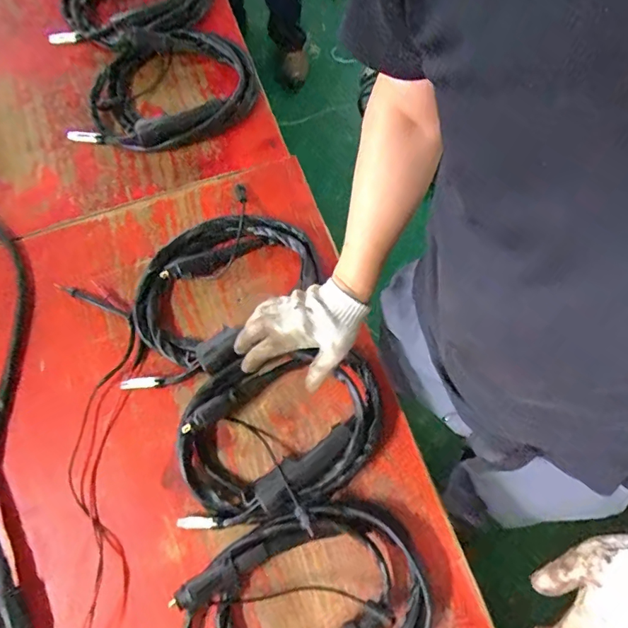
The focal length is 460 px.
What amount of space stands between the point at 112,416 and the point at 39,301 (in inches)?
8.60

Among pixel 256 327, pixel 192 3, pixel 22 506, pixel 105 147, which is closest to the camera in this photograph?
pixel 256 327

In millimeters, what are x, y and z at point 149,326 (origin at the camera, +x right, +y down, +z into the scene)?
(-252, 19, 706)

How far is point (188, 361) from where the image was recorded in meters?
0.689

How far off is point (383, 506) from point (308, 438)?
0.141 m

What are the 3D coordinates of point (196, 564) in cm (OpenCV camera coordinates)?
(-15.9, 33.8, 62.1)

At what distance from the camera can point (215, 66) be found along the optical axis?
0.943 m

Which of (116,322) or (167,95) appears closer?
(116,322)

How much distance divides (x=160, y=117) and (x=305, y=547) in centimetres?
75.8

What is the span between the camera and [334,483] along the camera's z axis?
25.10 inches

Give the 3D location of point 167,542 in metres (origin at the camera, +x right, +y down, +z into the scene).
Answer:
(-0.203, 0.316, 0.639)

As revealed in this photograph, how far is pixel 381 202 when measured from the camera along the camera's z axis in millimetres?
539

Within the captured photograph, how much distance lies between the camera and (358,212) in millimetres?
566

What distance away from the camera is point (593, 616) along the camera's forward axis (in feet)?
1.491

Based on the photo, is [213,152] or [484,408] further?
[213,152]

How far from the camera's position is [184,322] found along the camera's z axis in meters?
0.727

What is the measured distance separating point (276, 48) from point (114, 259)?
1.280 metres

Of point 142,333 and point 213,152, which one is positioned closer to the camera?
point 142,333

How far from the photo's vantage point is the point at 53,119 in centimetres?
85.7

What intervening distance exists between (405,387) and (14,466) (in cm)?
60.7

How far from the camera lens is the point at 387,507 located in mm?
649

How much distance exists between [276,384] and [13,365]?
401 mm

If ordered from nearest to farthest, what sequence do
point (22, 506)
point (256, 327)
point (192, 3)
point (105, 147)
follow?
point (256, 327) < point (22, 506) < point (105, 147) < point (192, 3)
